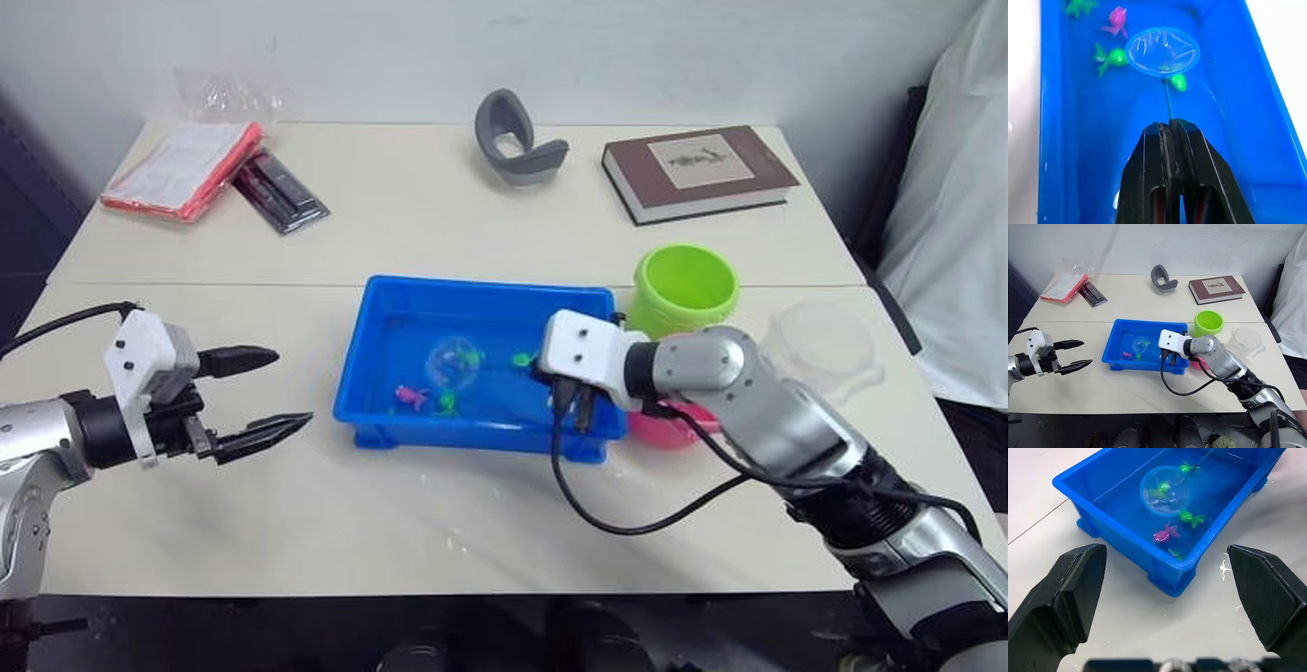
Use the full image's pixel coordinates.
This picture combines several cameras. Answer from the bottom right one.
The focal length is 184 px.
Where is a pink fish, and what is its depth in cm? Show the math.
Position in the image: (1165, 534)
Opposite edges: (1153, 537), (1176, 529)
Apparent size = √((1176 − 1153)² + (537 − 529)²) = 24 px
Actual size ≈ 3.2 cm
Depth = focal length × actual size ÷ apparent size = 184 × 3.2 ÷ 24 = 24.5 cm
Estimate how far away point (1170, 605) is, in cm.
21.5
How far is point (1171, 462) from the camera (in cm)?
31.1
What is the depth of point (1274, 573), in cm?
6.5
